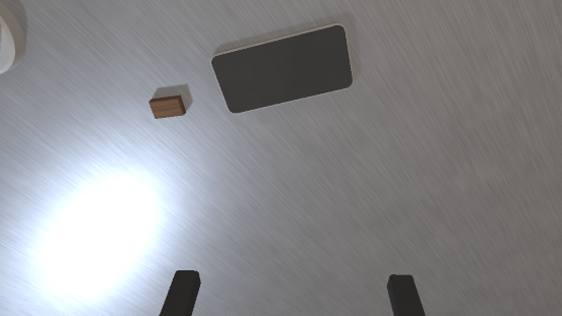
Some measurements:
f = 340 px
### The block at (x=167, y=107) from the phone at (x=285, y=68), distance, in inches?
About 5.8 inches.

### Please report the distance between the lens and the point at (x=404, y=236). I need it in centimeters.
About 52.5 centimeters.

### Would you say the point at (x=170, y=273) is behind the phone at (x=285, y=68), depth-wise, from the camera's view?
Yes.

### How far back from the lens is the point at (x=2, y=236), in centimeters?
About 55.0 centimeters.

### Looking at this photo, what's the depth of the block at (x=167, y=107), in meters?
About 0.412 meters.

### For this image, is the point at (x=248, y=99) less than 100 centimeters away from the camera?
Yes.

